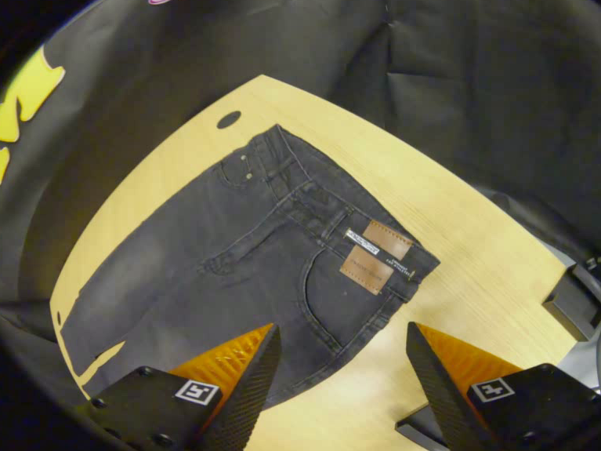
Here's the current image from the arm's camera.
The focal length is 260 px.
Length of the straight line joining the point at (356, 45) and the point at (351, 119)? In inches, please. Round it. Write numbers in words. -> sixteen inches
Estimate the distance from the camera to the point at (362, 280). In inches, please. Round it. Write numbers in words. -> nine inches
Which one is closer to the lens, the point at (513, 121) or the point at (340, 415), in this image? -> the point at (340, 415)
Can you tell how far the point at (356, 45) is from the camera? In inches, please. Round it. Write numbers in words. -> twenty inches
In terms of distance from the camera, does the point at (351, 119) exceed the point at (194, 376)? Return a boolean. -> true
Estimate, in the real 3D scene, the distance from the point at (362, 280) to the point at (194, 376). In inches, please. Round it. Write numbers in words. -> eight inches
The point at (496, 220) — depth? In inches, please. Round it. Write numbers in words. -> eight inches
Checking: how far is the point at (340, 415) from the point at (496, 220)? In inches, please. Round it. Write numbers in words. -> twelve inches
